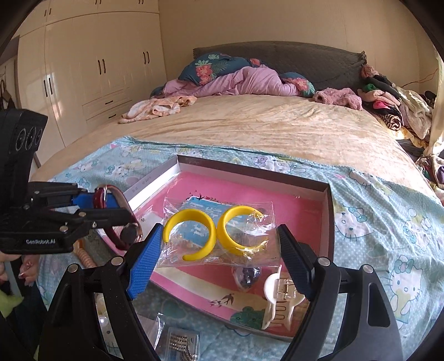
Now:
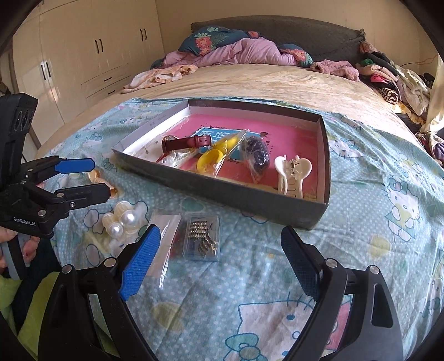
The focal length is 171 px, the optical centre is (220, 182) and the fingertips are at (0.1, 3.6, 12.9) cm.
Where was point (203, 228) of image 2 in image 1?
[183, 343]
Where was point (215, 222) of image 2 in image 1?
[195, 338]
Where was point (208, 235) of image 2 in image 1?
[188, 349]
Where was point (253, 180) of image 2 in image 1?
[240, 291]
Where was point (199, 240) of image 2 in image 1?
[179, 352]
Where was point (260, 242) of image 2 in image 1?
[241, 353]
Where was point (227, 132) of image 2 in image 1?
[218, 208]
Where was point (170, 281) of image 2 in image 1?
out of view
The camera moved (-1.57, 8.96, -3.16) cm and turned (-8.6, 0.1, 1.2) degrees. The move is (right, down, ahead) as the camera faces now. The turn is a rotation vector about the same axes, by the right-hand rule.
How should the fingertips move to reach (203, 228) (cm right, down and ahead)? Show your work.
Match in image 1: (183, 343)
Lens distortion: too large to triangulate
Estimated depth ≈ 15.3 cm
Right of the camera ≈ -1.6 cm
Down from the camera ≈ 4.3 cm
From the fingertips = (right, down, depth) − fingertips = (-1.6, 4.3, 15.3) − (0.1, 3.6, 12.9) = (-1.7, 0.7, 2.4) cm
Is that point where the fingertips would close? no
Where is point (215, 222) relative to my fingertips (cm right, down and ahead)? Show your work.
Match in image 1: (195, 338)
Lens distortion: too large to triangulate
Estimated depth ≈ 15.6 cm
Right of the camera = (x − centre x) × depth / focal length = (215 − 220) × 15.6 / 171 = -0.5 cm
Down from the camera = (y − centre y) × depth / focal length = (222 − 182) × 15.6 / 171 = 3.6 cm
From the fingertips = (right, down, depth) − fingertips = (-0.5, 3.6, 15.6) − (0.1, 3.6, 12.9) = (-0.6, 0.0, 2.7) cm
Is that point where the fingertips would close? no
